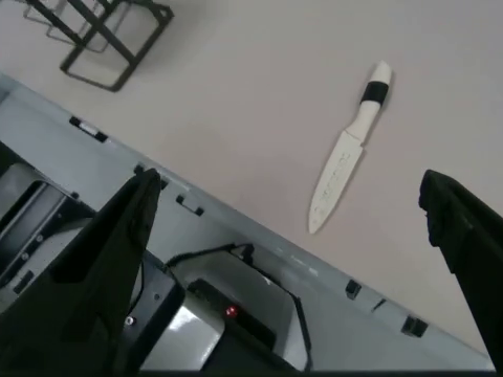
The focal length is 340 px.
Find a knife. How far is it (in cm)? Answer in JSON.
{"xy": [341, 162], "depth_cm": 32.4}
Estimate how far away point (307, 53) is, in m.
0.375
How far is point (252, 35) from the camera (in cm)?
40.4
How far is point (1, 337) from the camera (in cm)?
6.0
